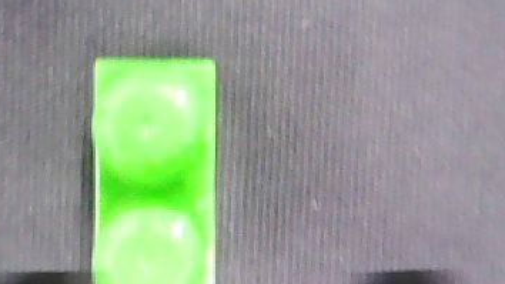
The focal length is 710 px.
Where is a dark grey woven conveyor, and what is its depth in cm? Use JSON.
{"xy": [492, 17], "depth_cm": 20.8}
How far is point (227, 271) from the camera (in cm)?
21.8
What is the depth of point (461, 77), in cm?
21.0
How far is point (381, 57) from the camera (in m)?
0.210
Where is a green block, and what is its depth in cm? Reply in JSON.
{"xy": [154, 189], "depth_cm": 18.1}
